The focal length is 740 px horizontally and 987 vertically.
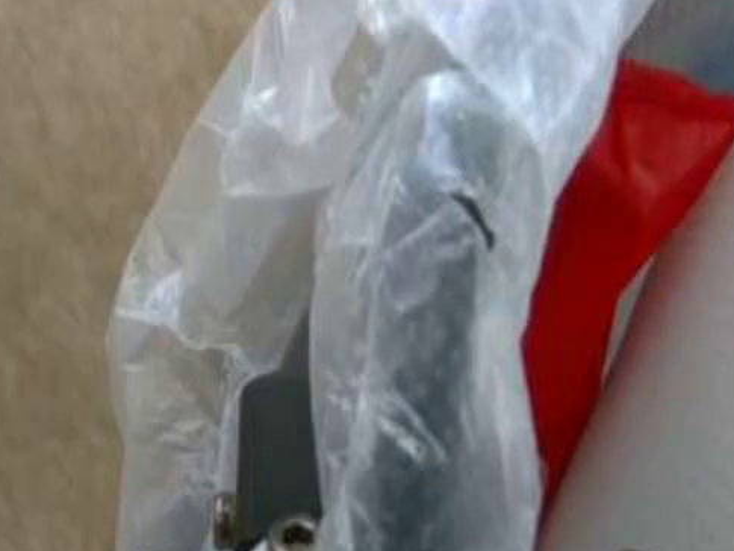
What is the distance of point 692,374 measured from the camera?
0.151 m

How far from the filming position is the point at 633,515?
153mm

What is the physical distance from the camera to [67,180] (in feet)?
1.460

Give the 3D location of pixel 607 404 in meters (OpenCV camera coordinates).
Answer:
(0.054, 0.023, 0.177)

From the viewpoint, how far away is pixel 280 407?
12.6 cm

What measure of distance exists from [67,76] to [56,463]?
0.665ft

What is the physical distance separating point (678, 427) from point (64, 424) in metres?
0.327

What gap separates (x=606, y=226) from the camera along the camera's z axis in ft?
0.553

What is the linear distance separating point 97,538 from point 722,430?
31.8cm

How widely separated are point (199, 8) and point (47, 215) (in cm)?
18.6

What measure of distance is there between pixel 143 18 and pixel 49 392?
23.0 cm

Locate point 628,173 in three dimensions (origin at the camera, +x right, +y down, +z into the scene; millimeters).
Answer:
(54, -16, 166)

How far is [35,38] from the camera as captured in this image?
476 mm

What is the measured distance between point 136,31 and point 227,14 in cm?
7.5

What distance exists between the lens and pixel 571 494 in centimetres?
17.7

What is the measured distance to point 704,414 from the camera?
144 millimetres

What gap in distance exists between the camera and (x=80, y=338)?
40.9cm

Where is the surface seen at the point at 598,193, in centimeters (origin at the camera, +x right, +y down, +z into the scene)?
(4.9, -1.3, 16.8)
